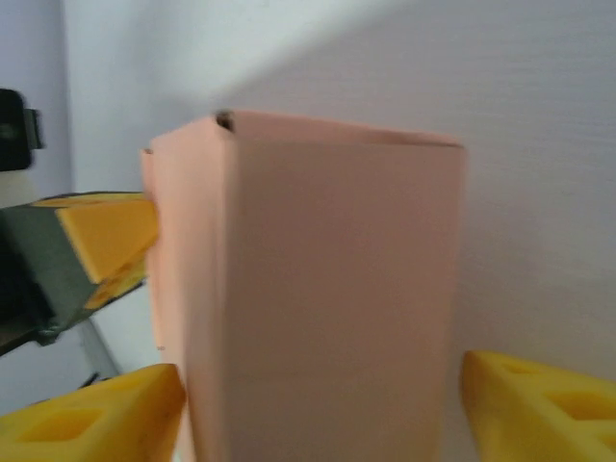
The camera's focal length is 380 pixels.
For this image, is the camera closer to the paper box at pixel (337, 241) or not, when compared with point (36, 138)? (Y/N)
Y
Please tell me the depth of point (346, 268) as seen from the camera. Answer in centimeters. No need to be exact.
about 6 centimeters
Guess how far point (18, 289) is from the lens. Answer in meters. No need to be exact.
about 0.17 meters
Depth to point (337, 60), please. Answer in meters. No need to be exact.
about 0.13 meters
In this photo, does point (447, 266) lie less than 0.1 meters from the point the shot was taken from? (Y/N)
Y
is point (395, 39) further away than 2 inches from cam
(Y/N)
Y
